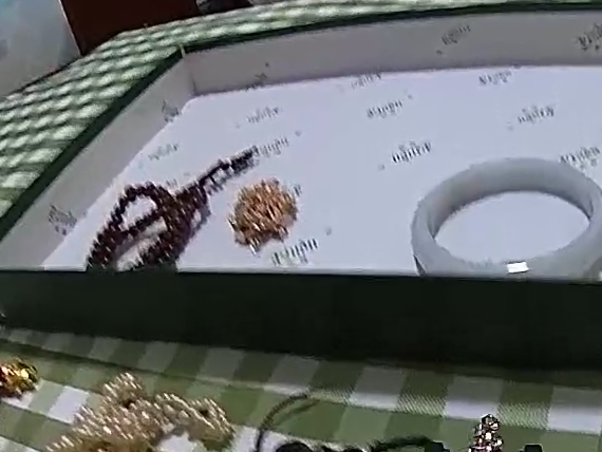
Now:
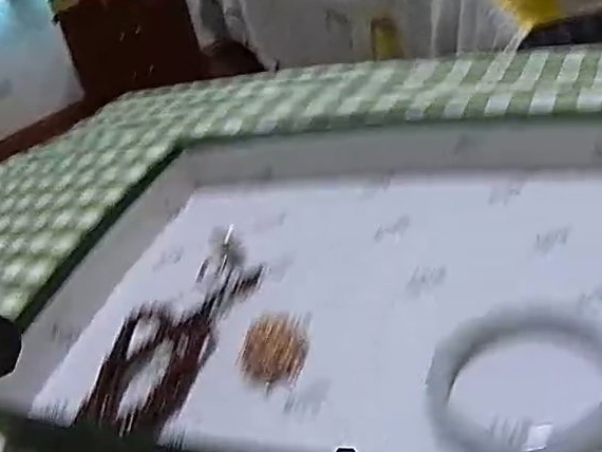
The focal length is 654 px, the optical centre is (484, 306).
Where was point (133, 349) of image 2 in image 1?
[128, 222]
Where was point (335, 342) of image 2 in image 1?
[325, 204]
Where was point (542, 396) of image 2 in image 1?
[525, 236]
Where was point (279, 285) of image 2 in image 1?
[271, 162]
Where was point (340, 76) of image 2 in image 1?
out of view
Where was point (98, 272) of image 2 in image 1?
[97, 162]
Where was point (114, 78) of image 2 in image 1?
[110, 34]
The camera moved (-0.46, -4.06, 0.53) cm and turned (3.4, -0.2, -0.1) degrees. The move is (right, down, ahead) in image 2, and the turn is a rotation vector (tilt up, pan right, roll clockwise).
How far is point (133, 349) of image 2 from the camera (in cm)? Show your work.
In image 1: (128, 222)
Lens distortion: too large to triangulate
Depth ≈ 25.7 cm
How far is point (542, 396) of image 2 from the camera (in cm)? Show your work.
In image 1: (525, 236)
Lens distortion: small
With the camera's turn undone = (525, 236) rotated by (-3.4, 0.2, 0.1) degrees = (527, 275)
Parallax in y = 275 - 396 = -121 px
Pixels from centre = 275 - 306 = -31 px
Depth = (focal length * move down - pixels from centre * move ahead) / parallax = (654 * (-4.06) - (-31) * 0.53) / (-121) = (-2655.24 - (-16.43)) / (-121) = -2638.81 / (-121) = 21.8 cm
